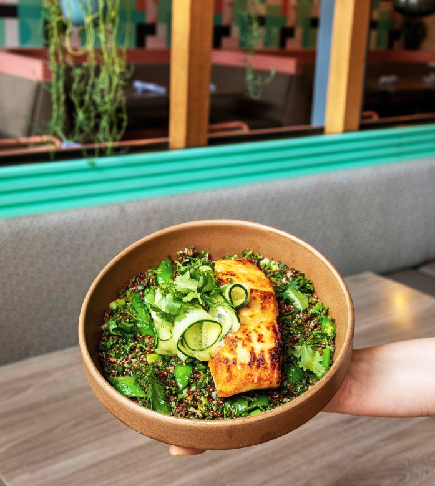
Q: Before I pick it up, is the snap pea @ (127, 386) wider than 30mm? Return a boolean.
A: false
Q: Checking: how far is the snap pea @ (127, 386) from my camera right now? Roughly is fine.
A: 727mm
Q: how long the snap pea @ (127, 386) is? Roughly is fine.
A: 33mm
